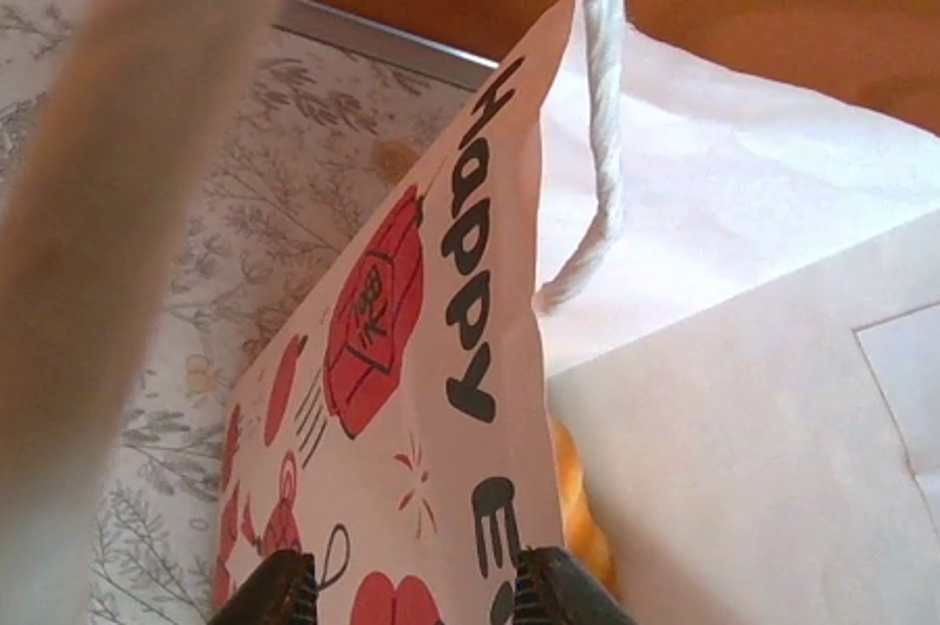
Hey, is the paper bag seen at (809, 361) within 14 inches of your fingertips right now? (Y/N)
Y
